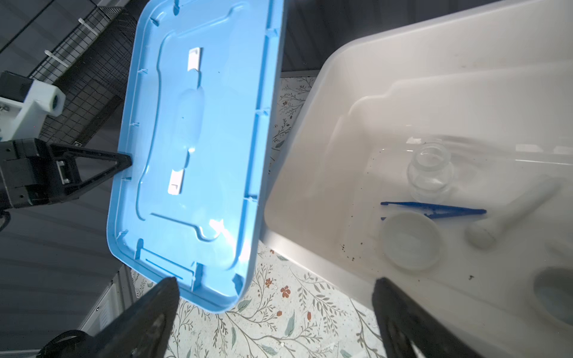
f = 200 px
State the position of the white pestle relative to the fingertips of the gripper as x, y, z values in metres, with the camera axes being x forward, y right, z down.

0.125, 0.259, -0.010

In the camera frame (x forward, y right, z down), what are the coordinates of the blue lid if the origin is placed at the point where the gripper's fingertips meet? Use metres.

0.117, -0.080, -0.085

